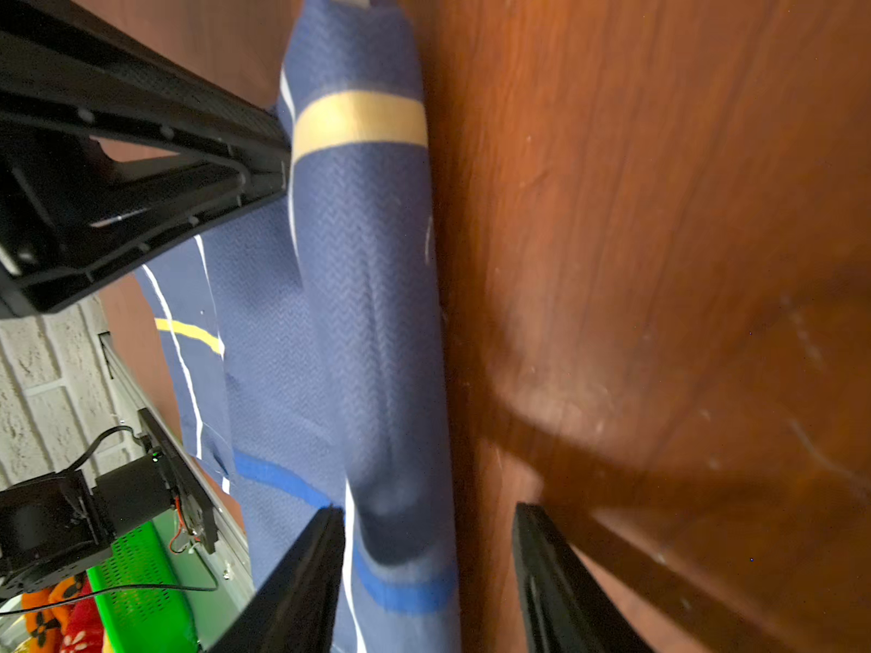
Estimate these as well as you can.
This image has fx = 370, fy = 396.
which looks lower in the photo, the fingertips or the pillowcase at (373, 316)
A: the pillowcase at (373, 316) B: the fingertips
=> B
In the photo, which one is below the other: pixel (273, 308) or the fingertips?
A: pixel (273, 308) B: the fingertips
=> B
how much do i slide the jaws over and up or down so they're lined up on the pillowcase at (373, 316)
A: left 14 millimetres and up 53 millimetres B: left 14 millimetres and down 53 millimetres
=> A
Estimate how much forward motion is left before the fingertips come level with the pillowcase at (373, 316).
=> 9 millimetres
